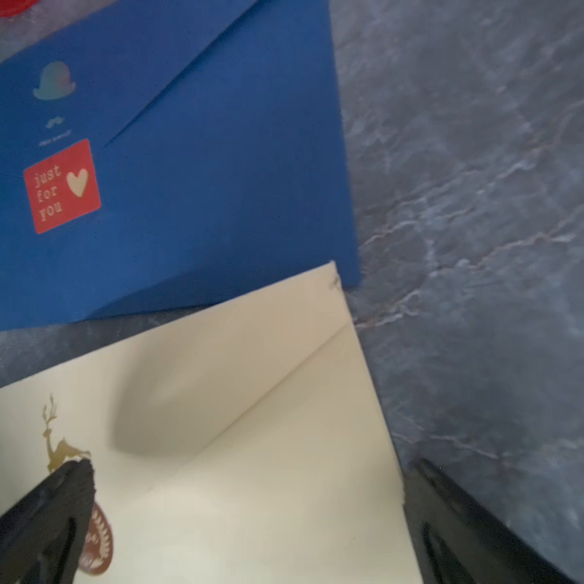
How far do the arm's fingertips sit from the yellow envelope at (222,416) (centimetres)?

Around 2.6cm

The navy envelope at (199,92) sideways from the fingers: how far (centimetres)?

1.8cm left

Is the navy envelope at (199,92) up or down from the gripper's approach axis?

Up

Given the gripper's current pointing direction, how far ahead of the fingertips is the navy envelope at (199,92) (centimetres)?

Around 6.7cm

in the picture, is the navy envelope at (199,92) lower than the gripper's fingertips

No

